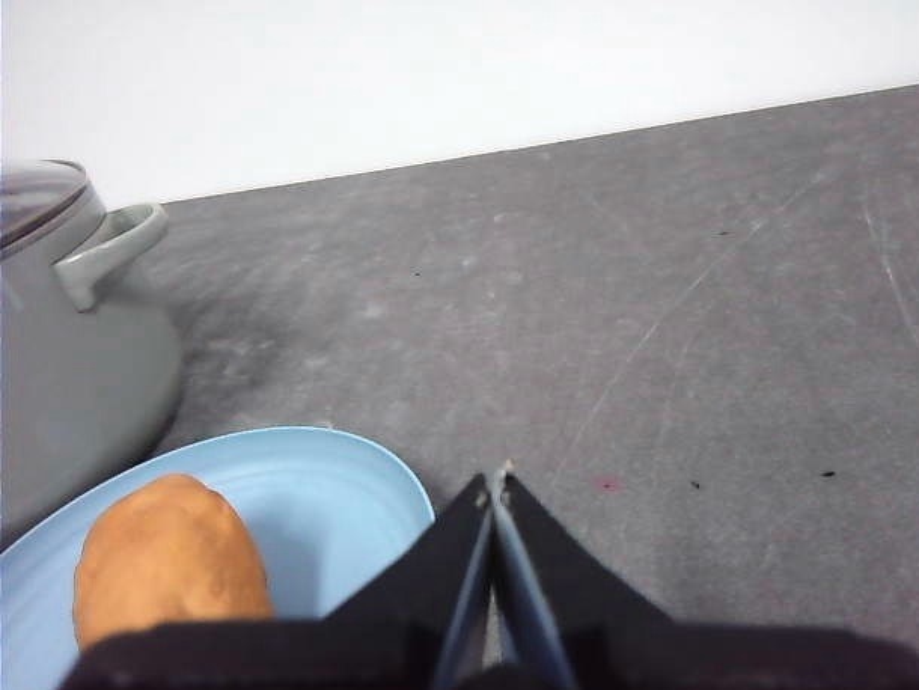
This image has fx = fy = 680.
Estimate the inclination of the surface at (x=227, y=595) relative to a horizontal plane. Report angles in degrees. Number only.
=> 56
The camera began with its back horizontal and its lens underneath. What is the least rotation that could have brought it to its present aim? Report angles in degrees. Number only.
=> 59
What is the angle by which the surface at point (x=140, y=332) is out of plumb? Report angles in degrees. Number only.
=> 1
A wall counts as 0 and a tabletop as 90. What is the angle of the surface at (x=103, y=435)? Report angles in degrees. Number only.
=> 0
